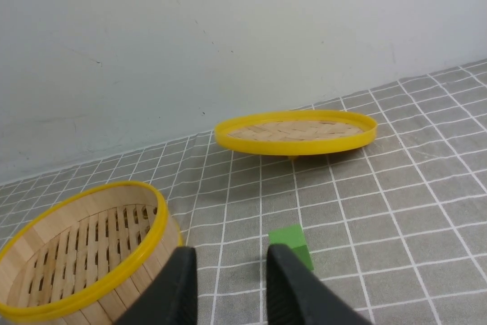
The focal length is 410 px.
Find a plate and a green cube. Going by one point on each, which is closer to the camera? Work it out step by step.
Plate: pixel (291, 133), depth ≈ 61.8 cm
Green cube: pixel (287, 236), depth ≈ 41.0 cm
Comparison: 41.0 < 61.8
Answer: green cube
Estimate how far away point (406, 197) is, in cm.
44.7
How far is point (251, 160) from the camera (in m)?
0.63
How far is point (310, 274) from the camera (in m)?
0.10
